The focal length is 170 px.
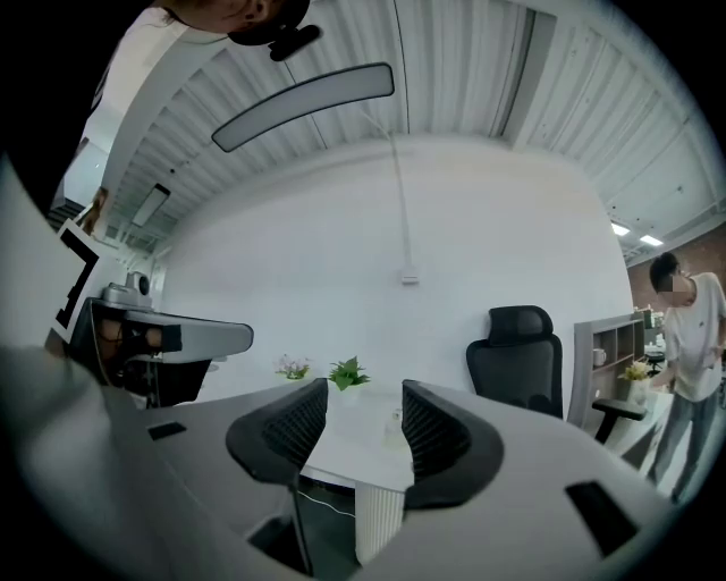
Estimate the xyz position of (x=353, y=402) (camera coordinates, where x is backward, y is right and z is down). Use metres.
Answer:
(-0.711, -0.039, 0.514)

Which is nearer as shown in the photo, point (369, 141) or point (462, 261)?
point (462, 261)

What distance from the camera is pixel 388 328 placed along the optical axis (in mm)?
833

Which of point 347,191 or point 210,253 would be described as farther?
point 210,253

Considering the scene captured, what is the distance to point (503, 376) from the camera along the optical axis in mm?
558

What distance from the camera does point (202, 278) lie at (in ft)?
4.124

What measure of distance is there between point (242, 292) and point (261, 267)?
23.8cm

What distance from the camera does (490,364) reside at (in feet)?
1.942

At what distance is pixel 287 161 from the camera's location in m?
1.346

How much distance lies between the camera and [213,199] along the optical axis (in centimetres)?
155.6

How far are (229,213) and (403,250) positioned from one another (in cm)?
169.1

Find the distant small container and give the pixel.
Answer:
(395, 418)

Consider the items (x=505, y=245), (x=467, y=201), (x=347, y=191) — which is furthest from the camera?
(x=347, y=191)

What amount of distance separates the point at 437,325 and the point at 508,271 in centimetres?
51.1

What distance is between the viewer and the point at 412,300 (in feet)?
2.756

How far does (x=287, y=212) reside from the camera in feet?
3.796

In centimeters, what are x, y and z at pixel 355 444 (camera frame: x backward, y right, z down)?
(-65.0, -2.9, 72.4)

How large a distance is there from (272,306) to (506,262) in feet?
4.593
